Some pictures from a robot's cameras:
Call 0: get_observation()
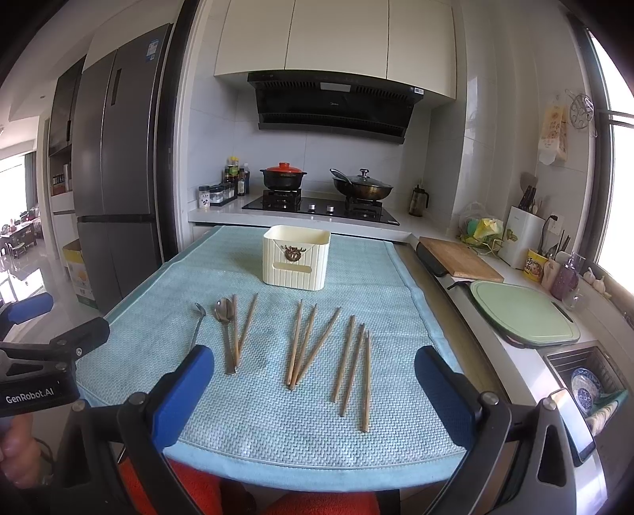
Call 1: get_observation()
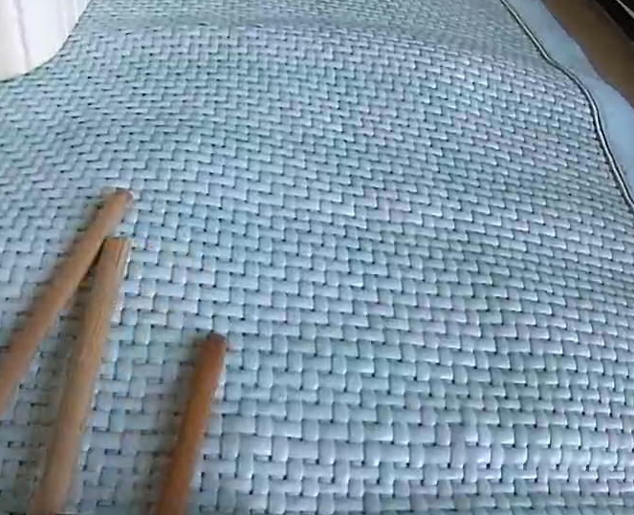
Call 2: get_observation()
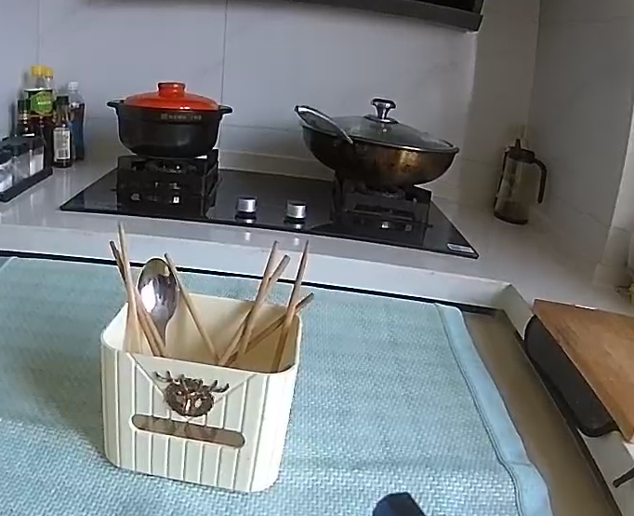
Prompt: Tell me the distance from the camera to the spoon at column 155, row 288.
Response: 527 millimeters

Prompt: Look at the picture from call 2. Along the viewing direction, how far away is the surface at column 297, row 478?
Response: 501 millimeters

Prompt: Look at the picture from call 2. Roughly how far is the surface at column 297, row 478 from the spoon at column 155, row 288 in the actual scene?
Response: 224 millimeters

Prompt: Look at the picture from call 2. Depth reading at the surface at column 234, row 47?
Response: 1335 millimeters

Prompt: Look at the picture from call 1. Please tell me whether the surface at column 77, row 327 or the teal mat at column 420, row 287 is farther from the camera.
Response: the teal mat at column 420, row 287

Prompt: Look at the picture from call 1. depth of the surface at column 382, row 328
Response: 164 millimeters

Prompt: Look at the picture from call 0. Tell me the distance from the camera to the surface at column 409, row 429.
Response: 285 millimeters

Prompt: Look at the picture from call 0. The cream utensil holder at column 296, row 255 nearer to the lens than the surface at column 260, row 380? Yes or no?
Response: no

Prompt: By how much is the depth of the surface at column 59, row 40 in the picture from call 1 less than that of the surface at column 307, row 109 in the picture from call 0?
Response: 936 millimeters

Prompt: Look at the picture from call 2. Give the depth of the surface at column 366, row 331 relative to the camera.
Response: 803 millimeters

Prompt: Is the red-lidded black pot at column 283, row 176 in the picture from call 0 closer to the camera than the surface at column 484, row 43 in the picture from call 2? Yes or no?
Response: yes

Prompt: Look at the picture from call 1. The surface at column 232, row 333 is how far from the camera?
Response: 152 millimeters

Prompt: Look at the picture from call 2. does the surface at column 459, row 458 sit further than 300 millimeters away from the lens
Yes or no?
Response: yes

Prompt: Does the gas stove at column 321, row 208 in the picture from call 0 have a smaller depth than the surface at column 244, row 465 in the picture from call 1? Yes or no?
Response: no

